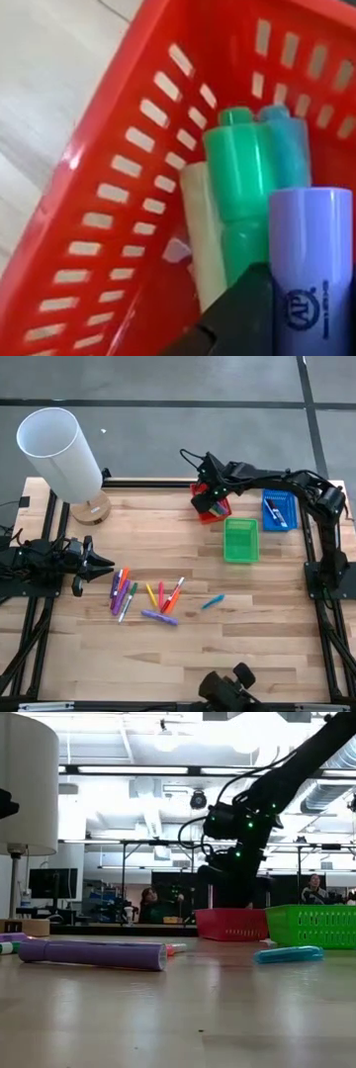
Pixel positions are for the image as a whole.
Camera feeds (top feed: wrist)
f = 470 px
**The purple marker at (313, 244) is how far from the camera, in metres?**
0.089 metres.

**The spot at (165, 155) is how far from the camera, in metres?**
0.127 metres.

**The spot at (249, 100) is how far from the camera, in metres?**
0.135 metres.

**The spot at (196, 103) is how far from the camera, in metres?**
0.128 metres.

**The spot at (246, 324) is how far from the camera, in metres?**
0.073 metres.

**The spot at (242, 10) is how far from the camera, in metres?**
0.103 metres.

